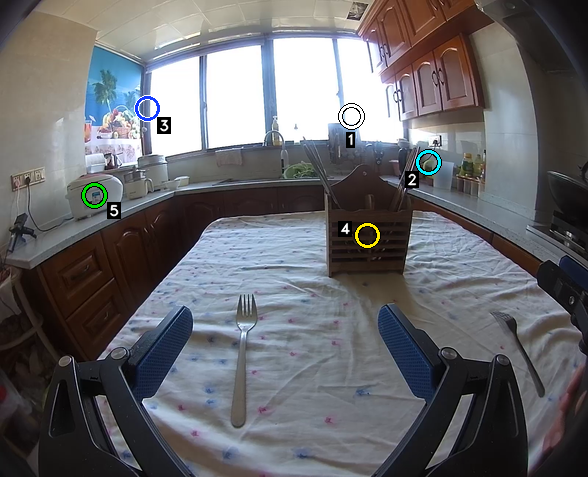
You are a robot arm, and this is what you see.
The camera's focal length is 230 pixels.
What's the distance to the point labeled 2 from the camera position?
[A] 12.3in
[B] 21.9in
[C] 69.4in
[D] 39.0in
D
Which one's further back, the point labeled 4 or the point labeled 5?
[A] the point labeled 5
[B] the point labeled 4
A
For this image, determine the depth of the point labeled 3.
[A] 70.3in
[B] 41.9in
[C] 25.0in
A
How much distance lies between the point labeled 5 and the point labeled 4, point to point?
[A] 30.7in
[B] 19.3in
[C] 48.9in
C
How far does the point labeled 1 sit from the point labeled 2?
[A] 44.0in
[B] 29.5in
A
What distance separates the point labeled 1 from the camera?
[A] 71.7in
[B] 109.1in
A
